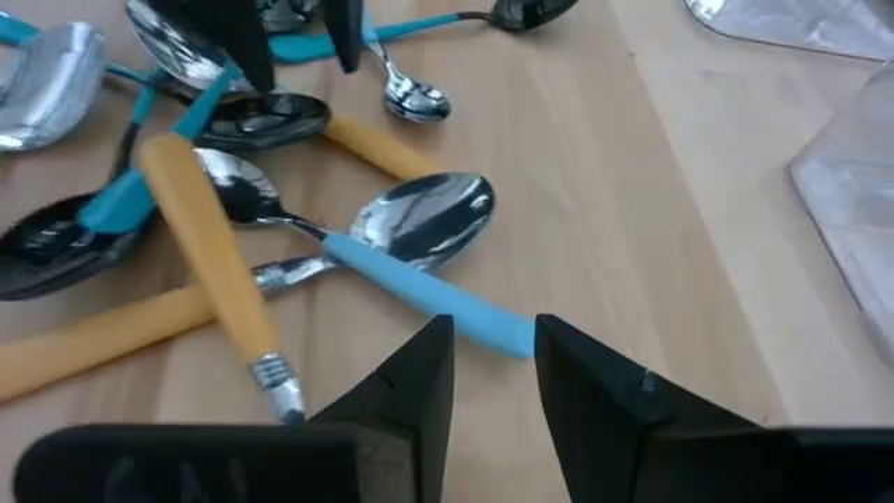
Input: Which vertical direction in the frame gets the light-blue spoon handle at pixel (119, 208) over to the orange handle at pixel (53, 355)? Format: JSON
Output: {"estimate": "down"}
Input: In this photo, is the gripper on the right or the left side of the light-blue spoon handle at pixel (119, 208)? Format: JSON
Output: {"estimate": "right"}
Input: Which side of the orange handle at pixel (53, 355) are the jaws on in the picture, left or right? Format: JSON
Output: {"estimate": "right"}
